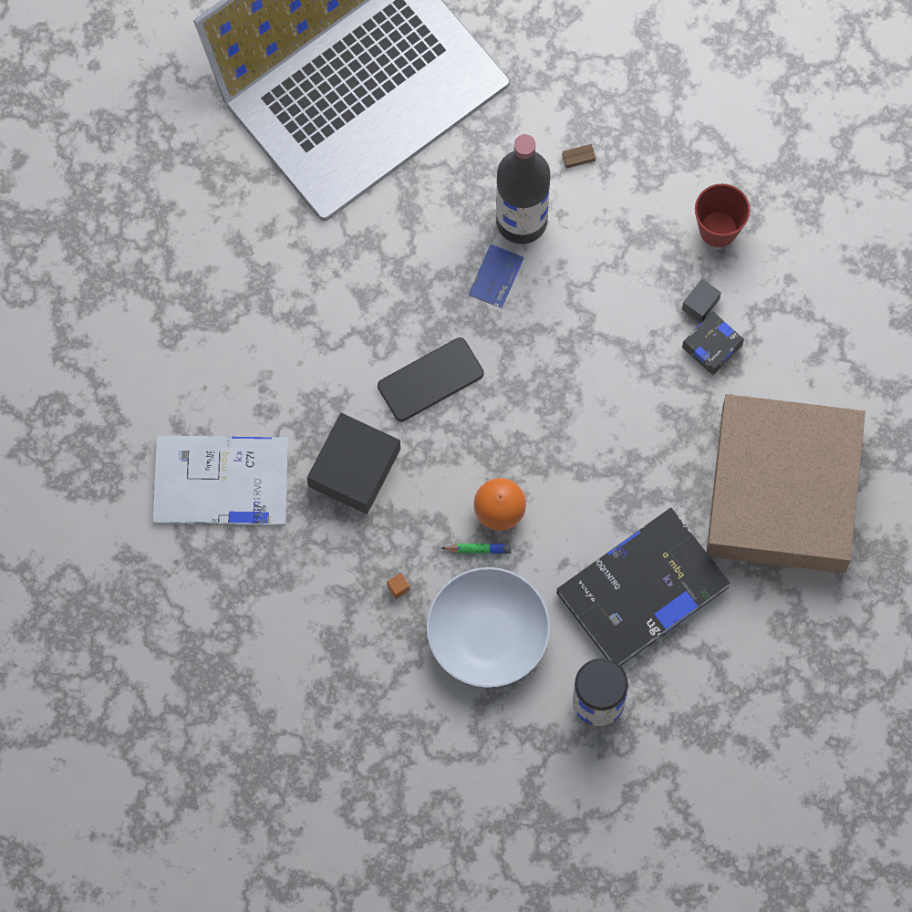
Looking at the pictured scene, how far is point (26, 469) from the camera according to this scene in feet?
16.542

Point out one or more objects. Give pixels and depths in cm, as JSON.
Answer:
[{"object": "marker", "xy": [480, 548], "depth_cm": 499.2}, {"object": "book", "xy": [643, 587], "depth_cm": 496.1}]

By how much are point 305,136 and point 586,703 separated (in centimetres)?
96.9

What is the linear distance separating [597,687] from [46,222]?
1083 mm

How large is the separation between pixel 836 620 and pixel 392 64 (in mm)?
1057

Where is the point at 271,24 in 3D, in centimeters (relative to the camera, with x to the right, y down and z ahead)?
(-26.9, -63.0, 511.4)

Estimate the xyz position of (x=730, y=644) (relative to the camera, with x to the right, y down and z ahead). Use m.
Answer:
(0.388, 0.267, 4.965)

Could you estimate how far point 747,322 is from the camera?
5.101 metres

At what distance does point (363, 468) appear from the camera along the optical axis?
499.1 centimetres

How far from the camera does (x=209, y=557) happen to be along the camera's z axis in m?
5.004

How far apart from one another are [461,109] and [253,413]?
0.554 meters

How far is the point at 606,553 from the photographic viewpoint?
5004 mm

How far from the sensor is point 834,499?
194.94 inches

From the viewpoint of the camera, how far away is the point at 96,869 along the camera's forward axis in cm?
487.8

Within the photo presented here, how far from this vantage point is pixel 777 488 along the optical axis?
195.13 inches
